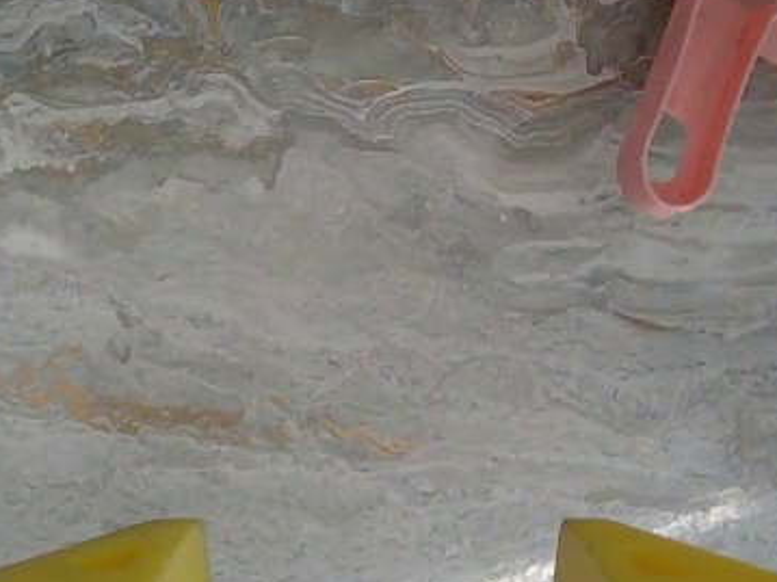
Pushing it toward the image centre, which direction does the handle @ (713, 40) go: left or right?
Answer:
left
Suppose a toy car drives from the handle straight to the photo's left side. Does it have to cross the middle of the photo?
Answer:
yes
